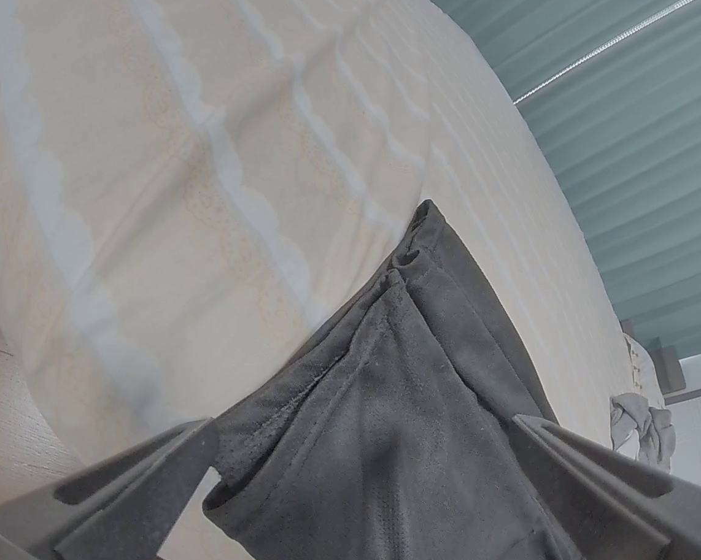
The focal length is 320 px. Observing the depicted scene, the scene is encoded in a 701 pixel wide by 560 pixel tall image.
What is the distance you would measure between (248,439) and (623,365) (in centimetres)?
126.9

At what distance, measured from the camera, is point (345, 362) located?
0.438 feet

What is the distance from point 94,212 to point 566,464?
16.0 cm

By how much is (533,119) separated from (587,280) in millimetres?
996

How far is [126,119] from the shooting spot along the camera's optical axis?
0.348 feet

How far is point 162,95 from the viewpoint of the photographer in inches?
4.67

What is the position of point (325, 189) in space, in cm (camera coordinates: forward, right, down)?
(17.1, -1.4, -5.0)

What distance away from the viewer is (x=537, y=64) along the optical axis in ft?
3.90

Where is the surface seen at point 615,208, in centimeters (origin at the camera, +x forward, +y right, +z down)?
(126.4, 131.3, -34.9)

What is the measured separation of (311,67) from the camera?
19.7 centimetres

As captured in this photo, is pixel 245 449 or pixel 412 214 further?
pixel 412 214

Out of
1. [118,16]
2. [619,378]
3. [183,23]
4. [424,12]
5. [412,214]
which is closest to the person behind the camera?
[118,16]

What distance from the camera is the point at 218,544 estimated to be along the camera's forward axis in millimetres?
89

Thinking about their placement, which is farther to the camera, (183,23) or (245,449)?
(183,23)

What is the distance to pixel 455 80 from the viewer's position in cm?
48.0

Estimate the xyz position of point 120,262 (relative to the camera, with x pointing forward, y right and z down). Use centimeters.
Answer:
(9.6, -7.9, -0.6)

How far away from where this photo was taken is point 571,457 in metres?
0.06

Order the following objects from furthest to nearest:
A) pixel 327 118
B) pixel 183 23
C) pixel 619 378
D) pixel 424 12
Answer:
pixel 619 378
pixel 424 12
pixel 327 118
pixel 183 23

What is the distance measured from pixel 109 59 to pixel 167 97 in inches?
1.38

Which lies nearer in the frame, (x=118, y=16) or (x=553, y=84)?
(x=118, y=16)

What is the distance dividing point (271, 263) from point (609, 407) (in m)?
0.76

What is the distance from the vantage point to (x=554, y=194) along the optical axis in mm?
810

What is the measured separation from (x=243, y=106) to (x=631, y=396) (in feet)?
2.84
